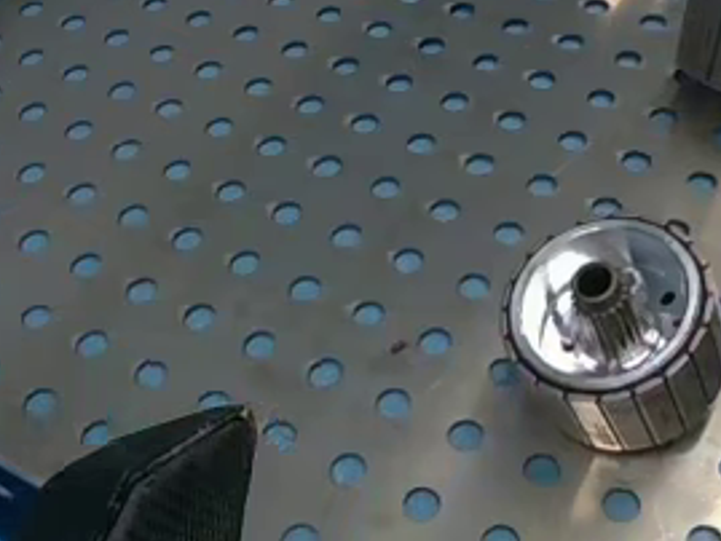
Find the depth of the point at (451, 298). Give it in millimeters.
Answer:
The point at (451, 298) sits 234 mm from the camera.
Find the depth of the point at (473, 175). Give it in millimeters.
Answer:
The point at (473, 175) sits 257 mm from the camera.
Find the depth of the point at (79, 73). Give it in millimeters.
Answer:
The point at (79, 73) sits 313 mm from the camera.
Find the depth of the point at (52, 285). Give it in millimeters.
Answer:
The point at (52, 285) sits 259 mm from the camera.
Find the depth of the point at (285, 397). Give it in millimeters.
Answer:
The point at (285, 397) sits 225 mm from the camera.
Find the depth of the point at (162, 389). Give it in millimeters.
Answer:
The point at (162, 389) sits 233 mm from the camera.
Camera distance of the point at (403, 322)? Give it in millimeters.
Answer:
The point at (403, 322) has a depth from the camera of 232 mm.
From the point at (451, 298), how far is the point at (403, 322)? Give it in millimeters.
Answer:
Taking depth into account, the point at (451, 298) and the point at (403, 322) are 12 mm apart.
